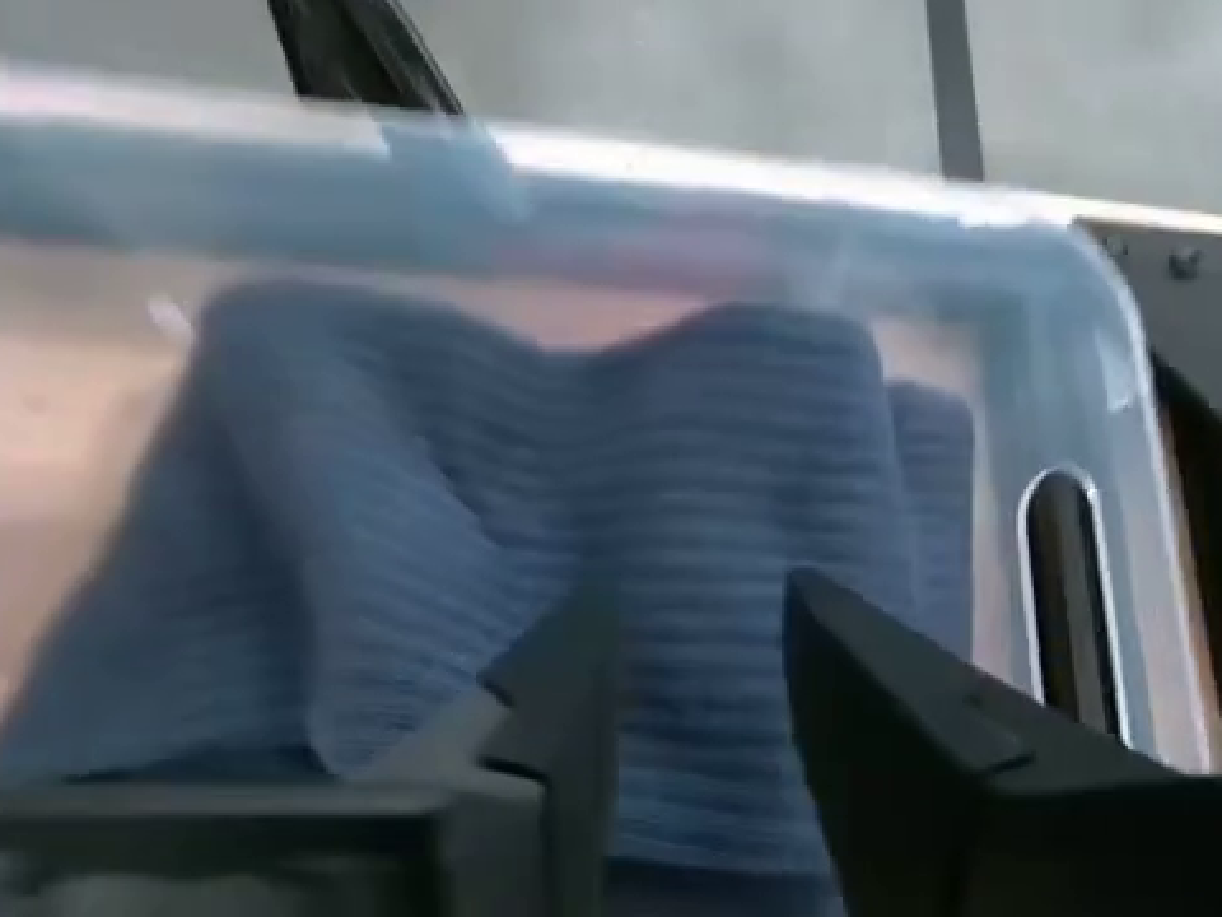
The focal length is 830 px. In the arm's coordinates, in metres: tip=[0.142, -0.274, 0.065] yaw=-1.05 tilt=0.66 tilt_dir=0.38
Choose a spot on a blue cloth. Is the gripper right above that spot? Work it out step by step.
Blue cloth: pixel (566, 510)
Going straight down, the gripper lands at: (681, 617)
Gap right in the image ≈ -0.018 m
Gap up in the image ≈ 0.019 m
Image right, in the arm's axes = (cos(yaw), sin(yaw)) = (cos(-1.05), sin(-1.05)) = (0.498, -0.867)
Image up, in the arm's axes = (-sin(yaw), cos(yaw)) = (0.867, 0.498)
Move = gap right × image right + gap up × image up = -0.018 × (0.498, -0.867) + 0.019 × (0.867, 0.498) = (0.008, 0.025) m
New position = tip + move = (0.142, -0.274) + (0.008, 0.025) = (0.150, -0.249) m
Distance to move = √(0.008² + 0.025²) = 0.026 m
Lined up (within 0.02 m)? 0.026 ≥ 0.02, so no
